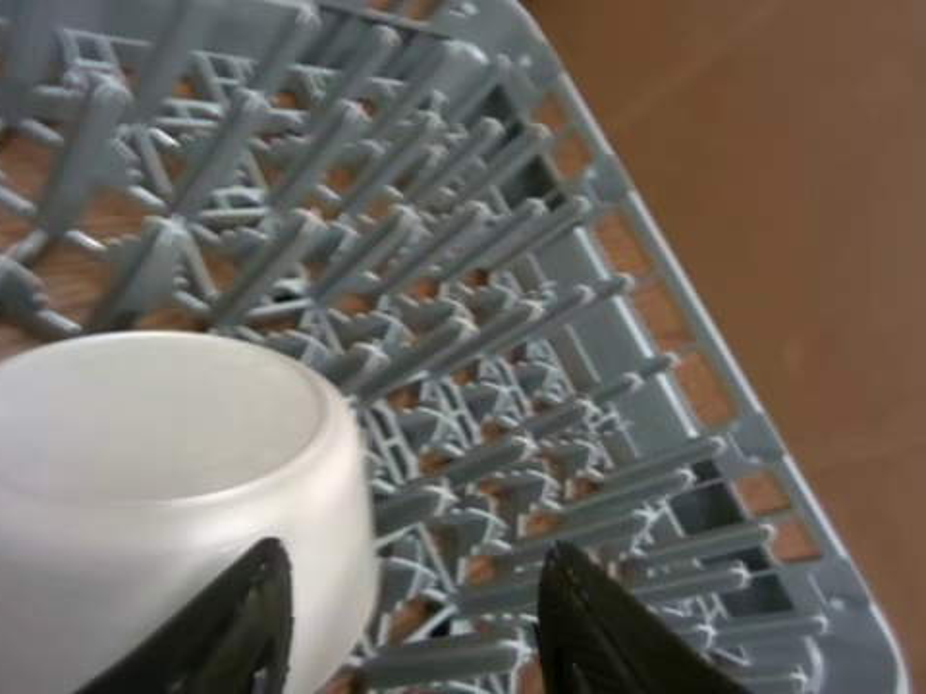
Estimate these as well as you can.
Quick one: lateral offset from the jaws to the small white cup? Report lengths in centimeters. 6.1 cm to the left
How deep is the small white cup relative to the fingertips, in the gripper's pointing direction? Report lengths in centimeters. around 4.5 cm
